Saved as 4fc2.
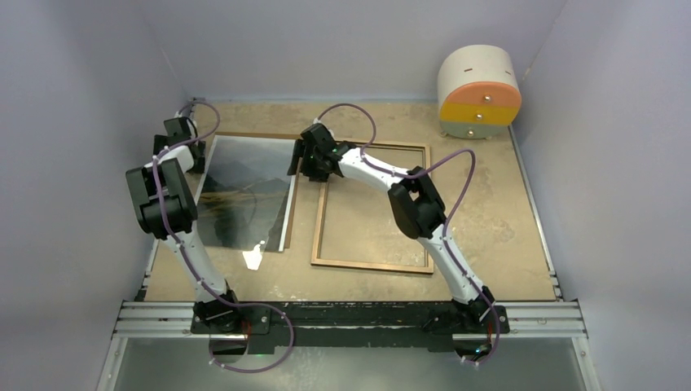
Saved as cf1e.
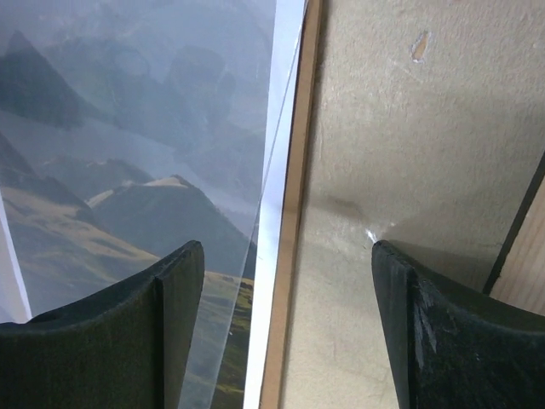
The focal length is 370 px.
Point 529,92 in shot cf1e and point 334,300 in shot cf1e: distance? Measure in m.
0.112 m
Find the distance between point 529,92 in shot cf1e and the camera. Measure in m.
0.103 m
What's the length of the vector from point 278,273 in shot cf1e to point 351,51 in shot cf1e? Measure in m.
0.106 m
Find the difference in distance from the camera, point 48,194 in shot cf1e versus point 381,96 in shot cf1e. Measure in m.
0.163 m
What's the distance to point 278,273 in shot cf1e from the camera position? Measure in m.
0.182 m
